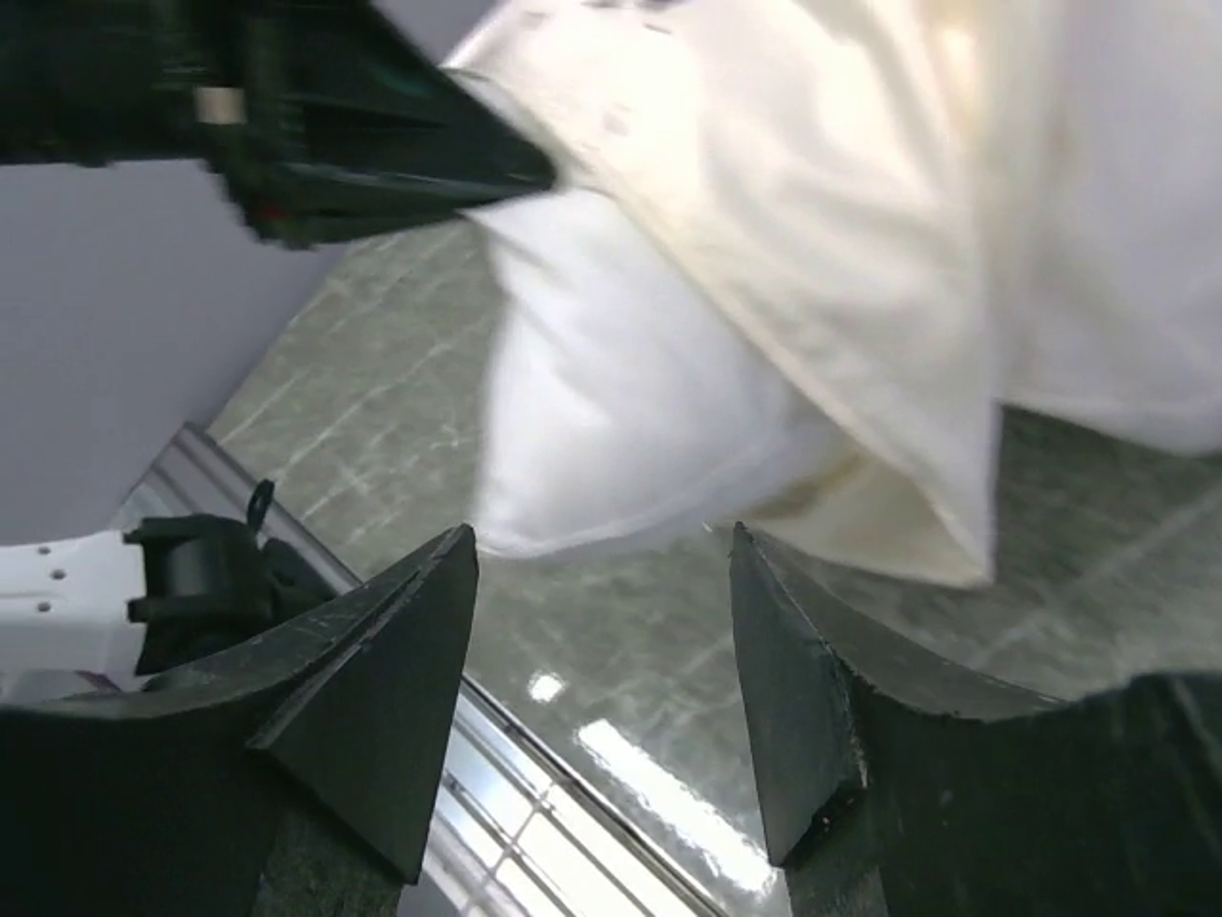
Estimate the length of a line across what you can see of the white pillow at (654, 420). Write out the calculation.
True size ~ 9.2 cm
Opposite edges: (652, 246), (656, 548)
Size in pixels = sqrt((656 - 652)**2 + (548 - 246)**2) = 302 px
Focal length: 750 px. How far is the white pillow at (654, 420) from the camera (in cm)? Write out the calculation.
Depth = focal length * true size / size in pixels = 750 * 9.2 / 302 = 22.8 cm
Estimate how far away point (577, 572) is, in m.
0.477
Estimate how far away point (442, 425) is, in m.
0.571
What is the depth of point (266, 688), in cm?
7.1
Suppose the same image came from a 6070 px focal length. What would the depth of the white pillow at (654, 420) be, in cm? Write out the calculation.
Depth = focal length * true size / size in pixels = 6070 * 9.2 / 302 = 184.9 cm
